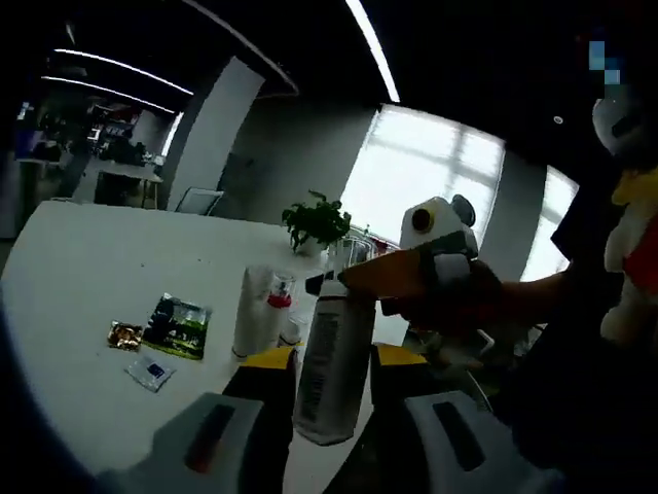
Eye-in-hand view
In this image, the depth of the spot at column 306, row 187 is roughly 9.6 feet.
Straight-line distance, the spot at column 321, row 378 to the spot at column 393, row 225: 8.4 feet.
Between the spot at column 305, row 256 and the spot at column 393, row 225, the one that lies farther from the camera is the spot at column 393, row 225.
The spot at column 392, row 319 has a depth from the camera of 2.4 feet.
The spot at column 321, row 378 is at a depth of 0.3 feet.
